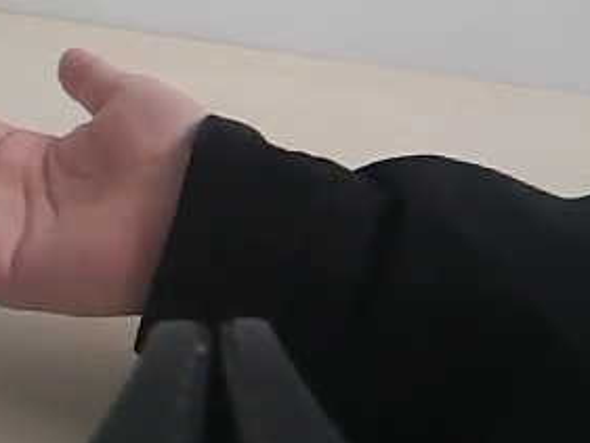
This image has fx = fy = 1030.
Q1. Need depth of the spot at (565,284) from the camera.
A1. Relative to the camera, the spot at (565,284) sits at a depth of 27.6 cm.

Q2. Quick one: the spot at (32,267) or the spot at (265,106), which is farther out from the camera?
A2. Of the pair the spot at (265,106) and the spot at (32,267), the one farther out is the spot at (265,106).

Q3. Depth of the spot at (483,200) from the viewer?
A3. Along the camera's viewing axis, the spot at (483,200) is 29.6 cm out.

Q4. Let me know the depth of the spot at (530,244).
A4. In camera coordinates, the spot at (530,244) has a depth of 28.4 cm.

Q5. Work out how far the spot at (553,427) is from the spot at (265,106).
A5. The real-world distance between the spot at (553,427) and the spot at (265,106) is approximately 38.4 cm.

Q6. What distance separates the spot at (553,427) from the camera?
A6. Looking through the camera, the spot at (553,427) is about 27.3 cm away.

